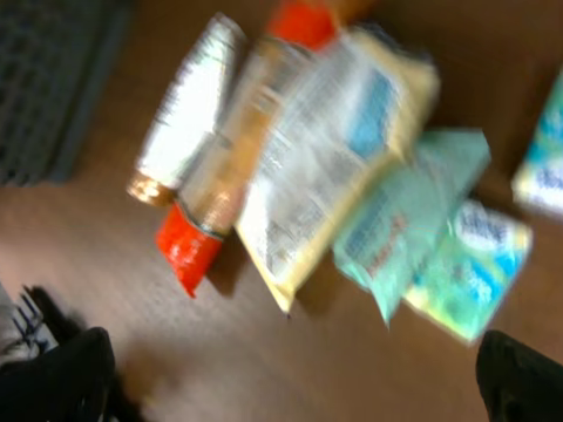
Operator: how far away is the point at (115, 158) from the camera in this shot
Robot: Roughly 55.1 centimetres.
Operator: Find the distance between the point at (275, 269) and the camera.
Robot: Roughly 30.6 centimetres.
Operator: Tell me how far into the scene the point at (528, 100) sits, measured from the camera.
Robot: Roughly 25.3 centimetres.
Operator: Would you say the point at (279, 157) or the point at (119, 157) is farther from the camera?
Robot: The point at (119, 157).
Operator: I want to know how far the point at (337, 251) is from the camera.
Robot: Roughly 28.3 centimetres.
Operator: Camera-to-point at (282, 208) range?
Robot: Roughly 31.3 centimetres.
